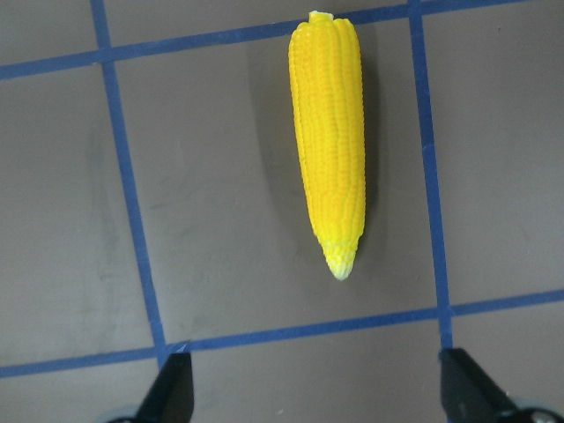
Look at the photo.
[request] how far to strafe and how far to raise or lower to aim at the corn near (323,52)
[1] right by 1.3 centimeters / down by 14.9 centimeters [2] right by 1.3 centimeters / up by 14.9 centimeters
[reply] 2
